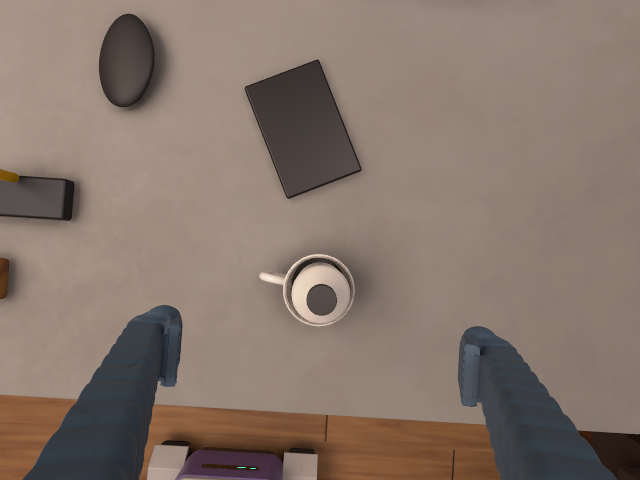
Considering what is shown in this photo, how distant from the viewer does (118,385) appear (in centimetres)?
14.8

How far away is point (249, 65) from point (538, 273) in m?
0.533

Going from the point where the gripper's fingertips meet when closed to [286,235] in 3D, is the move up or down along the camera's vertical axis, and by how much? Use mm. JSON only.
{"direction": "up", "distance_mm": 84}

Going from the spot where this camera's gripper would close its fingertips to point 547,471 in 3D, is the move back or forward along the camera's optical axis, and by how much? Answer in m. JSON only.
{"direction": "back", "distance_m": 0.185}

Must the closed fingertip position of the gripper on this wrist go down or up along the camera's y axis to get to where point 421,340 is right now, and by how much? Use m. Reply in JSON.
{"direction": "down", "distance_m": 0.072}

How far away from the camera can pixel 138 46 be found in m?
0.590

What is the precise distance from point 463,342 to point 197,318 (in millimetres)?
442

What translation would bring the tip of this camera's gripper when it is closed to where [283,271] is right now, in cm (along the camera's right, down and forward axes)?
(-5.4, -3.0, 32.1)

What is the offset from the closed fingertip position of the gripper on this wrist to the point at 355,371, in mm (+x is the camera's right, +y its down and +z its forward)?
(52, 117, 319)

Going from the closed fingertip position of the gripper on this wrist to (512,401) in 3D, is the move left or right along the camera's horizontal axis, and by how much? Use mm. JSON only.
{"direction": "right", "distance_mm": 75}

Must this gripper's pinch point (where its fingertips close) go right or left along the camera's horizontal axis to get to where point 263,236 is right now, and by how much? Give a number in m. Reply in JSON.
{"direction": "left", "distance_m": 0.084}

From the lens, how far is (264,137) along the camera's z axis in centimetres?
61.2

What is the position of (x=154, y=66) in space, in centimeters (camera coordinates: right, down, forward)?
(-24.8, -26.0, 62.1)

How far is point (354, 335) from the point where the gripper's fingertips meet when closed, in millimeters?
330

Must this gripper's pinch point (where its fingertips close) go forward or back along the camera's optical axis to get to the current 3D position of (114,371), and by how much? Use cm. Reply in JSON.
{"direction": "back", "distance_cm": 13.0}

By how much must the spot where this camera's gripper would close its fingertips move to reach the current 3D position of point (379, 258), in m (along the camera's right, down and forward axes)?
(0.088, -0.050, 0.324)

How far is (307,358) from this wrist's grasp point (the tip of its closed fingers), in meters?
0.333

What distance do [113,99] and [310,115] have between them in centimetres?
28.5

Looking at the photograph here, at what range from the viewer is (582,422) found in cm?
61.4

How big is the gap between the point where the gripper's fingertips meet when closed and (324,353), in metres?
0.331
